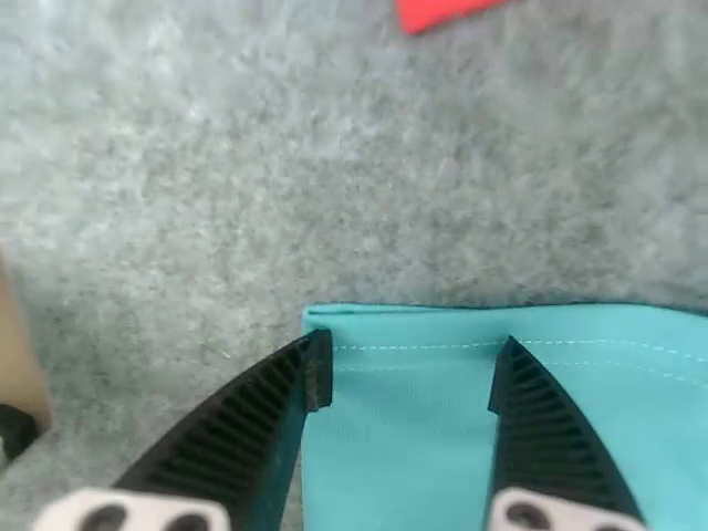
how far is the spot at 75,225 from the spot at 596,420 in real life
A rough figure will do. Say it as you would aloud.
Thirteen centimetres.
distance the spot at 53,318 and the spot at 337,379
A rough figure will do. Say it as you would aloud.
Seven centimetres.
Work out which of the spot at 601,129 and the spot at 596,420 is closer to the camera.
The spot at 601,129.
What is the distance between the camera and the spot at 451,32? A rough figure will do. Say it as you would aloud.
Ten centimetres.
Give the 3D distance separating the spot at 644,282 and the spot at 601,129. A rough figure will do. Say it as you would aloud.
Four centimetres.
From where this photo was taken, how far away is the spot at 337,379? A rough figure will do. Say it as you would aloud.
Twelve centimetres.
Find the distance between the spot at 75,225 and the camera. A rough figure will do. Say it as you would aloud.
Eleven centimetres.
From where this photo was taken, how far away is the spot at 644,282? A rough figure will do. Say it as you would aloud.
Twelve centimetres.
